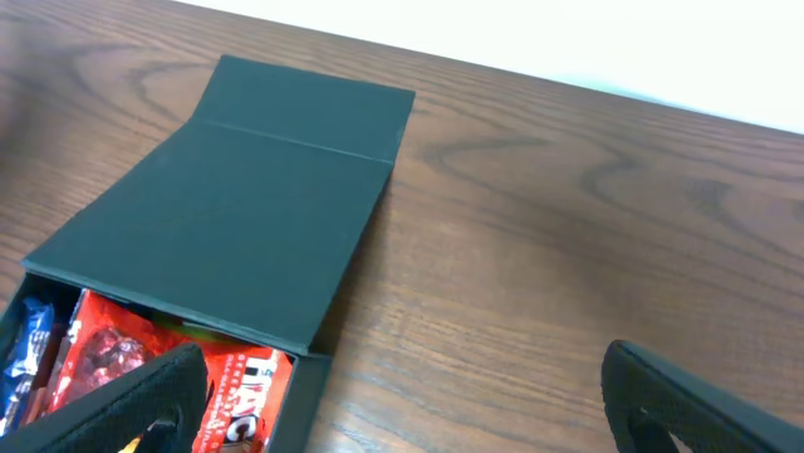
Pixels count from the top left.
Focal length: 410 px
Question: Seen in this image, does the gripper lie right or left of the lid at 270,189? Format: JSON
Answer: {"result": "right"}

Question: In the picture, do the jaws of the gripper sit to the left or to the right of the red packet at 233,383? Format: JSON
Answer: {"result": "right"}

Question: Would the fingertips go beyond being level with the red packet at 233,383 if the gripper moved 200 mm the way it points? Format: JSON
Answer: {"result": true}

Question: Down or up in the picture: which way must the red packet at 233,383 go to end up at the lid at 270,189? Format: JSON
Answer: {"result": "up"}

